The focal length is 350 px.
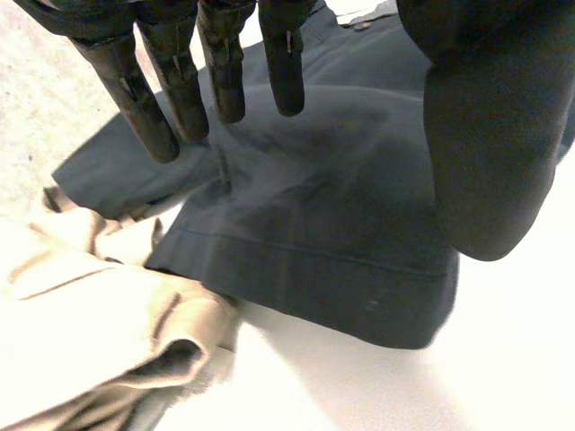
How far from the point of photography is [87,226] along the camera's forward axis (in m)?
0.33

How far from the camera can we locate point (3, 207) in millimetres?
552

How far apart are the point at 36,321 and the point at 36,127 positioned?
452 millimetres

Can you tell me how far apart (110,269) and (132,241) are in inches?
2.72

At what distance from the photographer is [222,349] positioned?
0.684 feet

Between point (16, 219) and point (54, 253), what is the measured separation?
38.0 cm

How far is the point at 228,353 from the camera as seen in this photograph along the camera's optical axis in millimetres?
206

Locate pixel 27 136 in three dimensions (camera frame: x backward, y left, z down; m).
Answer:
(-0.547, 0.408, -0.129)

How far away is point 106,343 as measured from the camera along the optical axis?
0.642 feet

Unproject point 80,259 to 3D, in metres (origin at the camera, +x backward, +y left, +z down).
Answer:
(-0.270, 0.161, 0.032)

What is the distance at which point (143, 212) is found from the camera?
38.5 cm

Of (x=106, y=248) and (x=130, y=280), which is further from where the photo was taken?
(x=106, y=248)

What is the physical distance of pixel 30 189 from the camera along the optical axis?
567 millimetres

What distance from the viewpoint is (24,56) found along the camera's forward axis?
0.52 meters

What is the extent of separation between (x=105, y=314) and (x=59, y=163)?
0.48 meters

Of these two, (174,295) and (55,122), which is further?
(55,122)

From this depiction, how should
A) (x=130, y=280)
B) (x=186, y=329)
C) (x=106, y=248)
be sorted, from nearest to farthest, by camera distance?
(x=186, y=329) → (x=130, y=280) → (x=106, y=248)
